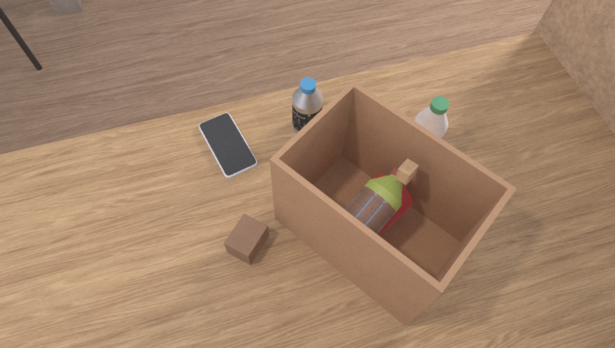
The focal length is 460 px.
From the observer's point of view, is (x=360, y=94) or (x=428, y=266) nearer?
(x=360, y=94)

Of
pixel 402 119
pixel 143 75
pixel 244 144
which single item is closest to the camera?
pixel 402 119

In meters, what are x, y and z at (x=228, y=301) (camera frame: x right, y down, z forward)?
(-0.137, 0.219, 0.792)

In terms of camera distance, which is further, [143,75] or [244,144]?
[143,75]

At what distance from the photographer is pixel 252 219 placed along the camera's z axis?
32.04 inches

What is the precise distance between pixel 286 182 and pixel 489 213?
0.294m

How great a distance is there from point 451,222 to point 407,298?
206 mm

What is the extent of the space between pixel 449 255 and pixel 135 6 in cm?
227.6

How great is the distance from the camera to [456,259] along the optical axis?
614 millimetres

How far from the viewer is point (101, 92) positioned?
7.178 feet

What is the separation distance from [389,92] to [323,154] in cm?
28.7

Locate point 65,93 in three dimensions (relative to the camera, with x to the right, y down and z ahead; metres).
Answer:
(-1.146, -0.380, 2.178)

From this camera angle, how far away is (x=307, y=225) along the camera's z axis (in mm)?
764

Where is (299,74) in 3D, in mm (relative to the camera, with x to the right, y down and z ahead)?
(-38, -493, 2273)

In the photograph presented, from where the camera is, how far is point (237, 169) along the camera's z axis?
35.80 inches

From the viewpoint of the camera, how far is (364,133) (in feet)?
2.694

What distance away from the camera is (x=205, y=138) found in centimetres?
94.3

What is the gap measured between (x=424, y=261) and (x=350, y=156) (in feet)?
0.800

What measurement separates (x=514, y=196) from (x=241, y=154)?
0.548m

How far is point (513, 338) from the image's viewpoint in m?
0.774

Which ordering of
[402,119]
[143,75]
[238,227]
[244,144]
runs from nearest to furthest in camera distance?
[402,119] → [238,227] → [244,144] → [143,75]

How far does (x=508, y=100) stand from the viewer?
1.021 meters
